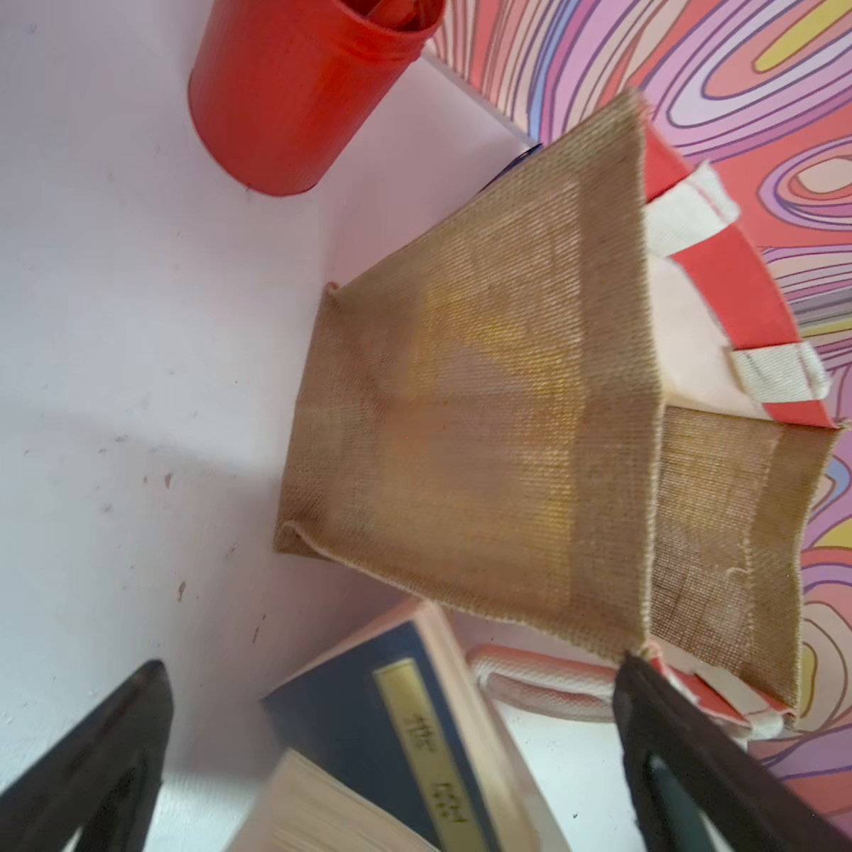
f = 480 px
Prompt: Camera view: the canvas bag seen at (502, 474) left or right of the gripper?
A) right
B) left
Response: A)

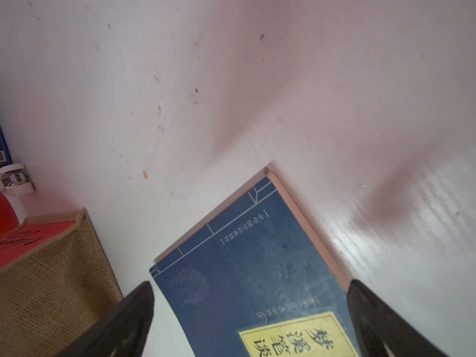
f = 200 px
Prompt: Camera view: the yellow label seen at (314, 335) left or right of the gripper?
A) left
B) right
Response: B)

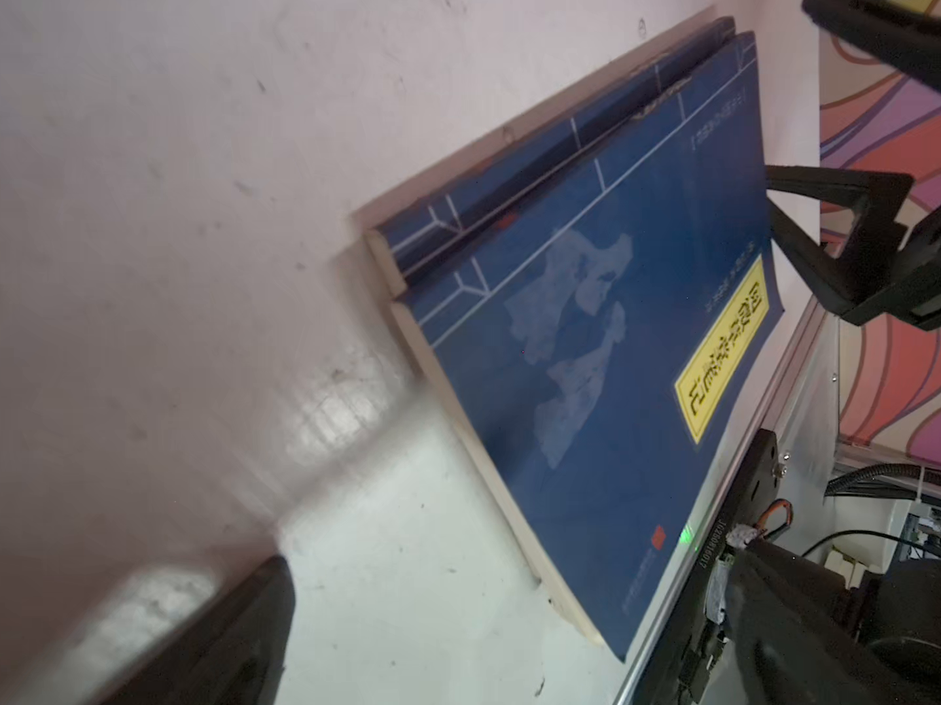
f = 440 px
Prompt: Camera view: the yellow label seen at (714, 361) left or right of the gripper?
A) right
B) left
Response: A)

